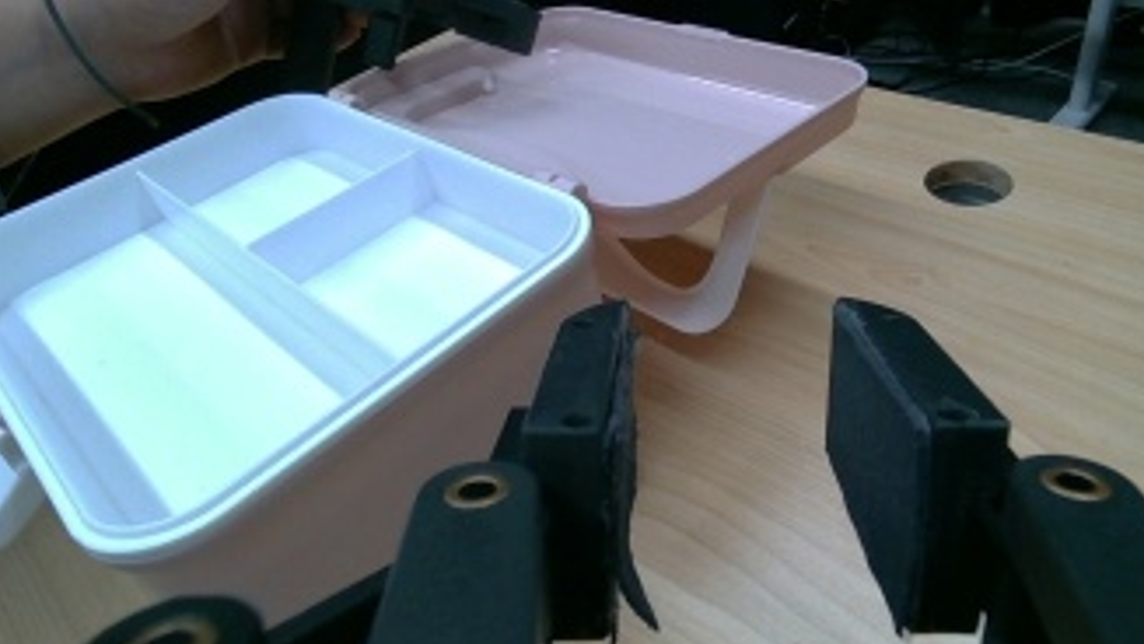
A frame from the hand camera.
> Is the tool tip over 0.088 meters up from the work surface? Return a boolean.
true
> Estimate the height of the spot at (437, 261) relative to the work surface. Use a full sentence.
Measured up from the work surface, the spot at (437, 261) is at 0.109 meters.
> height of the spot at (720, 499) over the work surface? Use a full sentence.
Relative to the work surface, the height of the spot at (720, 499) is 0.000 meters.
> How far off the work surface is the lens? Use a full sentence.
The lens's height over the work surface is 0.264 meters.
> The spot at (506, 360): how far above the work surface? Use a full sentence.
Measured up from the work surface, the spot at (506, 360) is at 0.111 meters.
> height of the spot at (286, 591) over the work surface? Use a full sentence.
The spot at (286, 591) is 0.092 meters above the work surface.
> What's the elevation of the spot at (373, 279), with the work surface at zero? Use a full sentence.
The spot at (373, 279) is 0.109 meters above the work surface.
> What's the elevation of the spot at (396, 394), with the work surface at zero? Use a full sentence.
Relative to the work surface, the height of the spot at (396, 394) is 0.126 meters.
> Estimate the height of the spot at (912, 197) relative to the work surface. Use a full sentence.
Relative to the work surface, the height of the spot at (912, 197) is 0.000 meters.
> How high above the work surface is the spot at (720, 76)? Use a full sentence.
The spot at (720, 76) is 0.093 meters above the work surface.
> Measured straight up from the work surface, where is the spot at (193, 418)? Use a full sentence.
Measured up from the work surface, the spot at (193, 418) is at 0.106 meters.
